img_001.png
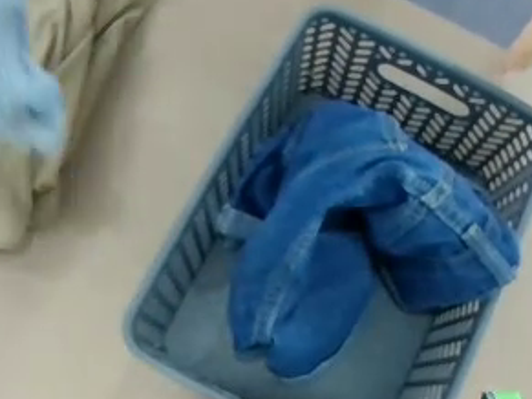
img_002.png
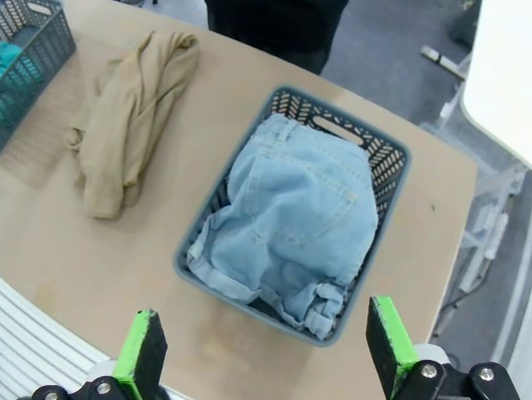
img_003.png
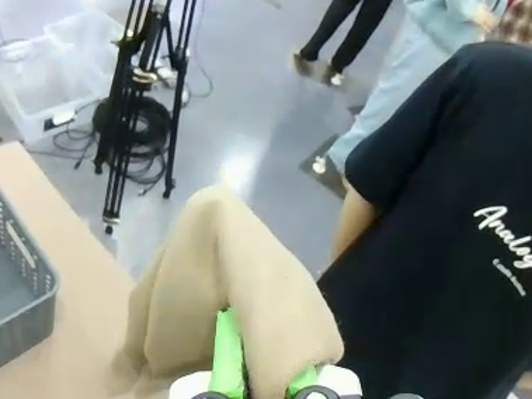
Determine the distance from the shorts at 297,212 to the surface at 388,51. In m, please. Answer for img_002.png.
About 1.781 m
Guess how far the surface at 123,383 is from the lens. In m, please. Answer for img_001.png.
About 0.531 m
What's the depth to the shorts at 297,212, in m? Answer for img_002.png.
About 0.416 m
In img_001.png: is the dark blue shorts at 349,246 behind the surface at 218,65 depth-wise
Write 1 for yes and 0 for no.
0
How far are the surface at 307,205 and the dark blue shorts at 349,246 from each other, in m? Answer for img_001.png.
About 0.071 m
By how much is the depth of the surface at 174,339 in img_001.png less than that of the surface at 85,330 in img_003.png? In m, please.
0.130 m
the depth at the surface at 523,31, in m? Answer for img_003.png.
About 1.813 m
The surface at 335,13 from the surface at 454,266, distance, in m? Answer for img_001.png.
About 0.216 m
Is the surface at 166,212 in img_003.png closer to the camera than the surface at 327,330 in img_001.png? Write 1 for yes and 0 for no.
0
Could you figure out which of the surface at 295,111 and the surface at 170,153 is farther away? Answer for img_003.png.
The surface at 295,111
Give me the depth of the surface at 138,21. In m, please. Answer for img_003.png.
About 1.412 m
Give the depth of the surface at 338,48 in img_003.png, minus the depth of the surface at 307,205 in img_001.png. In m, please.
2.557 m
